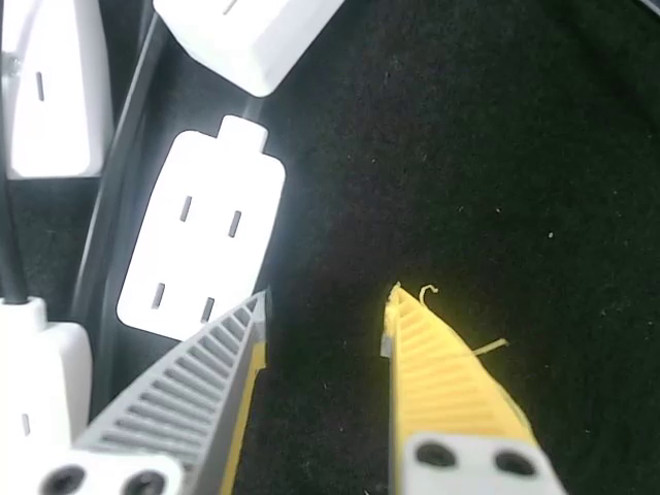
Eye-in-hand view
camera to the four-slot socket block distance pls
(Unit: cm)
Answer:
10.9
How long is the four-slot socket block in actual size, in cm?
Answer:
5.5
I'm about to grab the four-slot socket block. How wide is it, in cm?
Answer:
2.8
